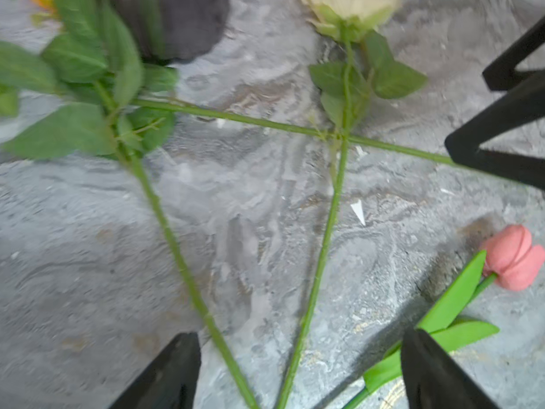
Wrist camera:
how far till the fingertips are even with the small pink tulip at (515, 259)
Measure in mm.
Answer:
99 mm.
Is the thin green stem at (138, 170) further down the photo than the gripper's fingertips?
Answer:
No.
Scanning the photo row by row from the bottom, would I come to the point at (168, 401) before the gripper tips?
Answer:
Yes.
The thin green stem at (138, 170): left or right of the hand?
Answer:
Left.
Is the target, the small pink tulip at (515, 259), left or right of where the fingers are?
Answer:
Right.
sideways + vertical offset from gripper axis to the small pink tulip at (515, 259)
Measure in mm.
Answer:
Right 153 mm; down 59 mm.
